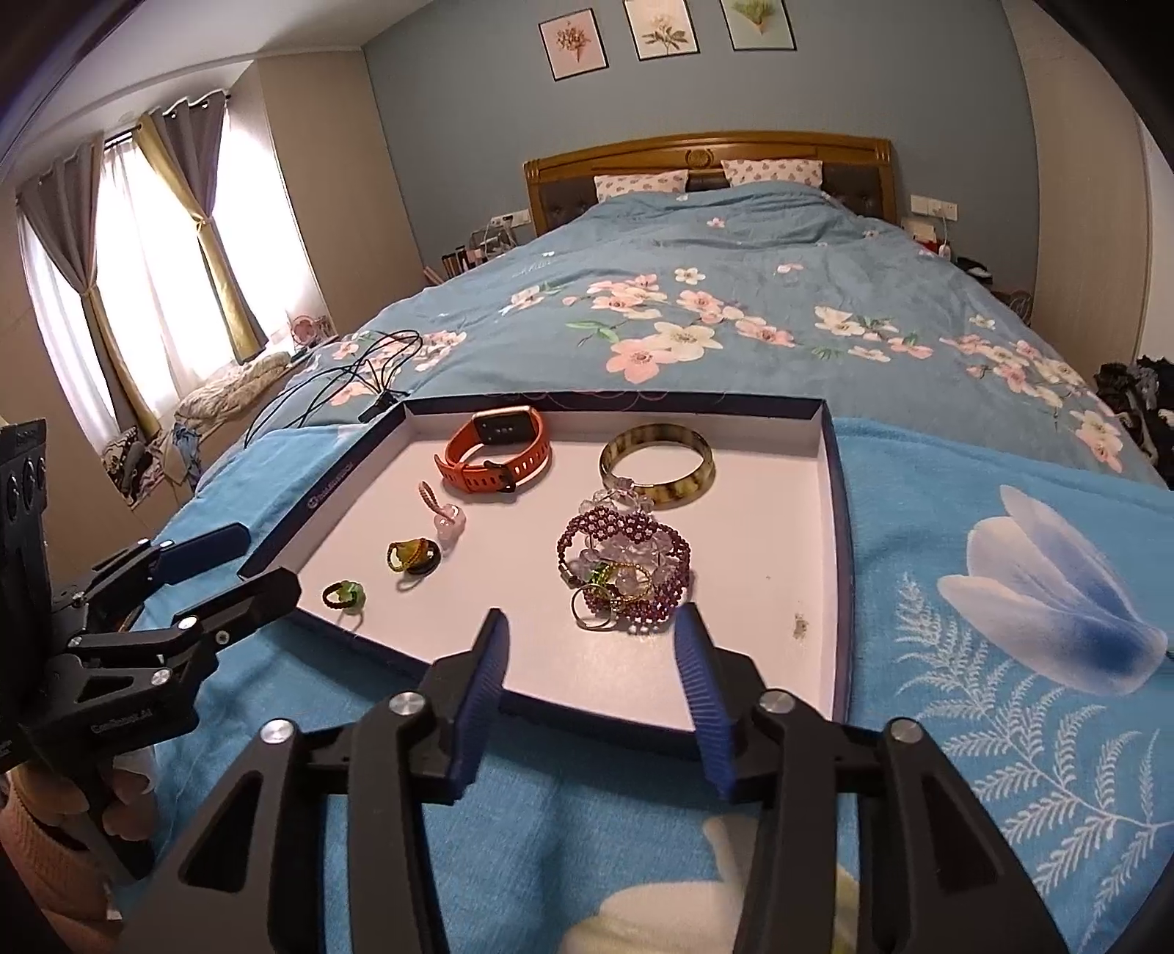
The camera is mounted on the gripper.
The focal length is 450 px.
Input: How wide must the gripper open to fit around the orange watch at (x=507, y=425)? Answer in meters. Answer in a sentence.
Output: It's about 0.070 metres across.
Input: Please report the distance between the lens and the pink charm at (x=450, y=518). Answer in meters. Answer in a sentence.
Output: That's 0.236 metres.
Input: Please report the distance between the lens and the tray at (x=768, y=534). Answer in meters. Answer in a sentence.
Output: The depth is 0.198 metres.
